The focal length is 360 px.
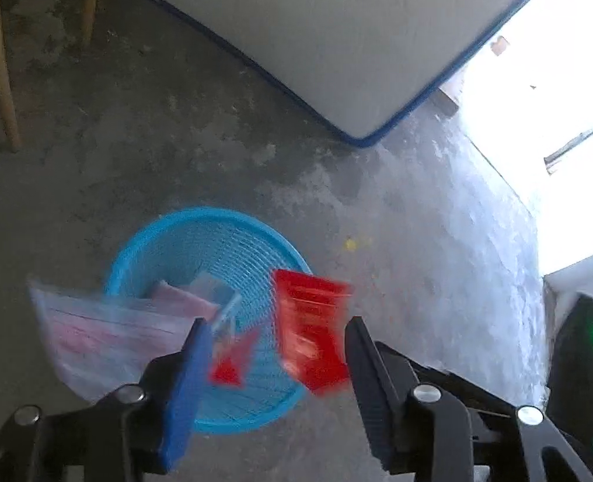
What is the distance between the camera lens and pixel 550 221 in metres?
1.50

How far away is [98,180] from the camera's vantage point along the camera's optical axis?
56.5 centimetres

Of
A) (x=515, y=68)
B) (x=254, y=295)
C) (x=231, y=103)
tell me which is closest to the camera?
(x=254, y=295)

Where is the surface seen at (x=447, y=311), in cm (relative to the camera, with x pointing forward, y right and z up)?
(85.8, 39.2, -18.0)

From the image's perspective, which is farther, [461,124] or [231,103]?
[461,124]

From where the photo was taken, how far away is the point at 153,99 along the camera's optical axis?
68.2 centimetres

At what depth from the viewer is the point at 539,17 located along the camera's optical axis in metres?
1.64

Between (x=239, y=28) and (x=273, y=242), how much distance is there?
2.146ft

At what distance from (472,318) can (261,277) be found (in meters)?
0.71

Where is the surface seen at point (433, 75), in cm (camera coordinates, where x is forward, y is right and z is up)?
(69.5, 30.8, 36.5)

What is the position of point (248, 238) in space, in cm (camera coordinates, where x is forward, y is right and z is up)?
(43.6, -5.8, 0.4)

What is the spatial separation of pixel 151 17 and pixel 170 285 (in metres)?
0.75

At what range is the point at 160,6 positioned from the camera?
2.619 ft

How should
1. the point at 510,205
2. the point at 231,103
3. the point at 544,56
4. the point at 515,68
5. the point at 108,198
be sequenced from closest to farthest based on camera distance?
the point at 108,198 → the point at 231,103 → the point at 510,205 → the point at 544,56 → the point at 515,68

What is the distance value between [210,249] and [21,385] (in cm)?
36.9

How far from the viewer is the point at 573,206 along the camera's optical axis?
57.17 inches

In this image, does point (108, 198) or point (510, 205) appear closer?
point (108, 198)

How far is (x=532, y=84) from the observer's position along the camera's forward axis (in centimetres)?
213.1

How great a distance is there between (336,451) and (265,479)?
5.73 inches

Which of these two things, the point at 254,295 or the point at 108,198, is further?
the point at 108,198

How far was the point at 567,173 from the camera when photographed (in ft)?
5.32

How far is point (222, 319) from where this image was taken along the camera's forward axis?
0.48 m

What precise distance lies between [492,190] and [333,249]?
2.827 feet
